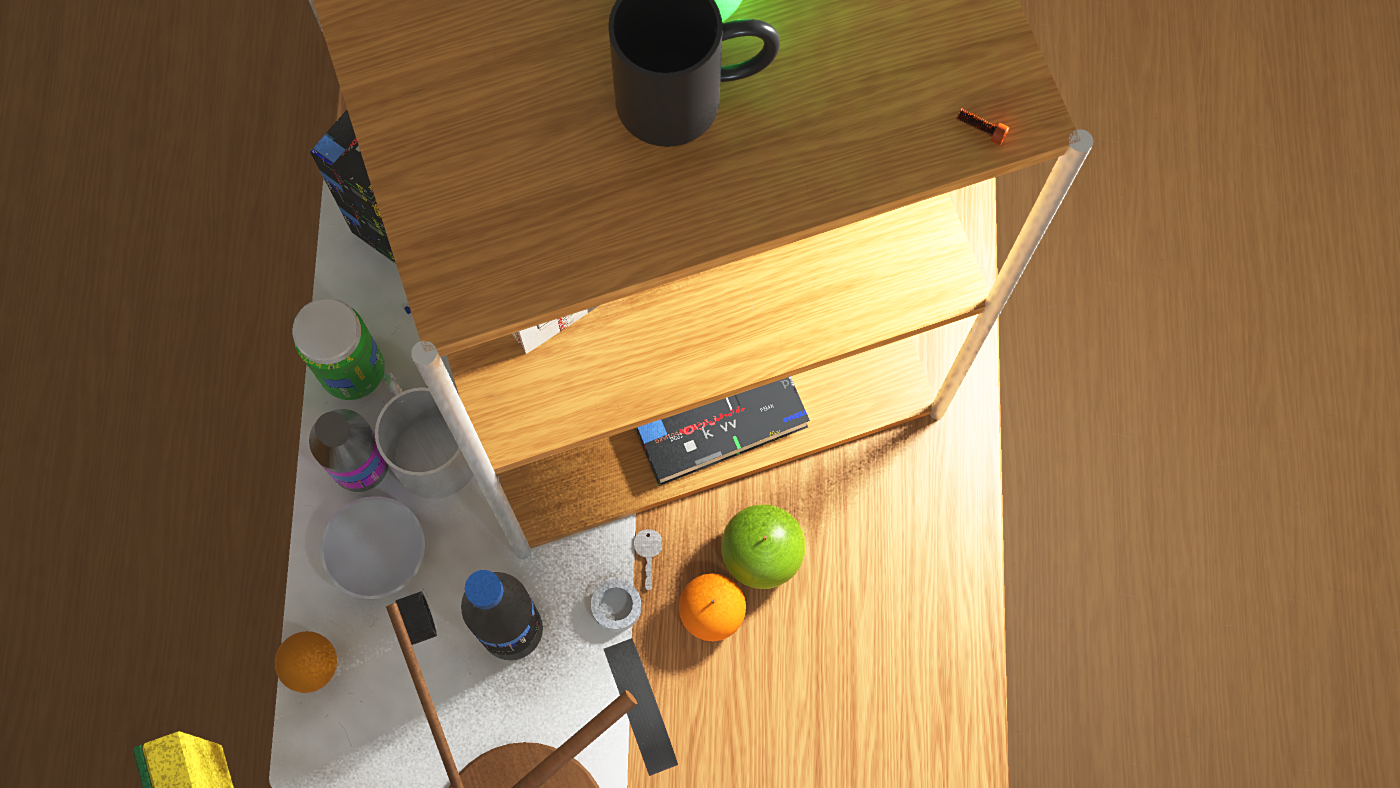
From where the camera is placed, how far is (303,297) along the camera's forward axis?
8.514 feet

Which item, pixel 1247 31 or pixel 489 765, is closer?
pixel 489 765

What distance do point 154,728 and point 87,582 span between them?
0.798 ft

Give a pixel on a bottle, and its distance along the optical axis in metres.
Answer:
(501,614), 1.418 metres

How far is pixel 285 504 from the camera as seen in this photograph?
2503 millimetres

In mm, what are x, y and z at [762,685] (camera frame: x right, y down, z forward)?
(59, 276, 1579)

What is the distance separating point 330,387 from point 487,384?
0.346 meters

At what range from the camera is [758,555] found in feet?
5.056

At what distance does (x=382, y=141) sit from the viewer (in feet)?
3.427

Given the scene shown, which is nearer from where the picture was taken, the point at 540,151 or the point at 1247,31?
the point at 540,151

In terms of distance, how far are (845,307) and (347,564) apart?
57.4 cm

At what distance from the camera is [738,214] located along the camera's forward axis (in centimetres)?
103.2

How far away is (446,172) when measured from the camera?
103.9 cm

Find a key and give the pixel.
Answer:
(648, 550)

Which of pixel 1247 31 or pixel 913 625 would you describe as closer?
pixel 913 625

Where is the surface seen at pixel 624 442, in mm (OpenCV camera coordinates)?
(-74, 47, 1626)

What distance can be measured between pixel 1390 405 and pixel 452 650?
5.366ft

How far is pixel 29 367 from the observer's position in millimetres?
2560

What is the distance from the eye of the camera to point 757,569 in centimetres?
154.5
